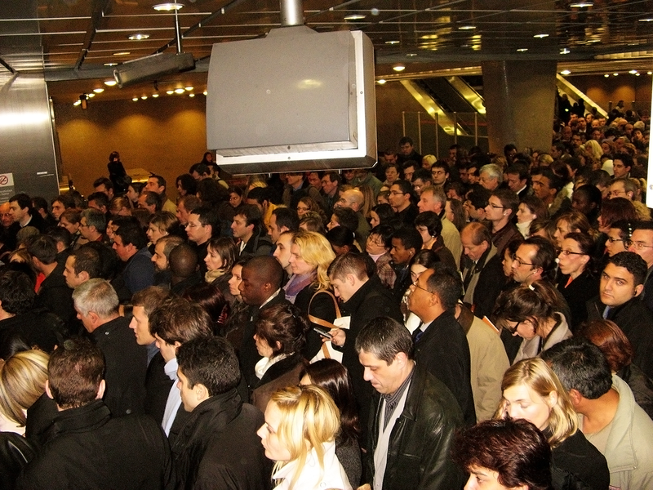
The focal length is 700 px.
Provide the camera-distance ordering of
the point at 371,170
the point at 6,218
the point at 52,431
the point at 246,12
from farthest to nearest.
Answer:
the point at 371,170 > the point at 6,218 > the point at 246,12 > the point at 52,431

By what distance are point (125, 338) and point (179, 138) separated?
19795 millimetres

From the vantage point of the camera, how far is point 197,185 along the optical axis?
10133mm

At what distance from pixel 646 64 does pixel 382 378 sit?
21.9 m

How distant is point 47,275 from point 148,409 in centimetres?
260

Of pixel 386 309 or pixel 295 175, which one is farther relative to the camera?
pixel 295 175

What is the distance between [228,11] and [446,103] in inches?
766

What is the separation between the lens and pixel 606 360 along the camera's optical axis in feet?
9.63

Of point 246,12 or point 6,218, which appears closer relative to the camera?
point 246,12

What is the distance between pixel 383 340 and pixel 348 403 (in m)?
0.32

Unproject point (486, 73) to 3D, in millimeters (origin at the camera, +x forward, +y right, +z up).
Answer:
(14523, 3321, 3576)

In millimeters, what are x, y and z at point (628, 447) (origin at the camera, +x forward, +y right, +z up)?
(2770, 1200, -802)

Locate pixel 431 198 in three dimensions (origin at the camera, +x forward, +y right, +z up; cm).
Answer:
(692, 104, 46)

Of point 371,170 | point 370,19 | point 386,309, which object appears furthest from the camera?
point 371,170

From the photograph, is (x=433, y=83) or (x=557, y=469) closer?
(x=557, y=469)

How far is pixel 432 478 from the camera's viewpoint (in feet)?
9.30

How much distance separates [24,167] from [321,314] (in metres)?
7.52

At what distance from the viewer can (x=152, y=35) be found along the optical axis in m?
6.36

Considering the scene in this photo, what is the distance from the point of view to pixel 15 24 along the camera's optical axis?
15.8 ft

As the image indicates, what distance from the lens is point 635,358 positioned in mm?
3791

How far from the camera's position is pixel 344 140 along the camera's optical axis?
102 inches

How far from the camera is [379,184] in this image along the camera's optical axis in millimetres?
10383

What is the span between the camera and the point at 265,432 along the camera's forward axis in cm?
260
